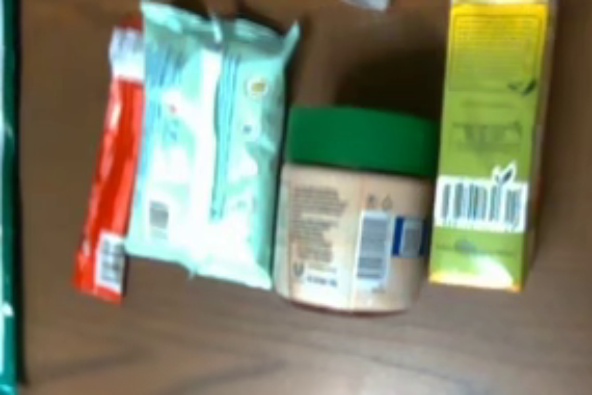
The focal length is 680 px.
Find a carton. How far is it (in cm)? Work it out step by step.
Pixel: (491, 111)
Edge pixels: (442, 108), (544, 116)
Span in the image = √((544 − 442)² + (116 − 108)²) = 102 px
Physical span ≈ 3.9 cm
Distance = focal length × physical span ÷ span in the image = 680 × 3.9 ÷ 102 = 26.0 cm
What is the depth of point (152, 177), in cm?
33.9
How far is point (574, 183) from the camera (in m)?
0.304
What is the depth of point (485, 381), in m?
0.330
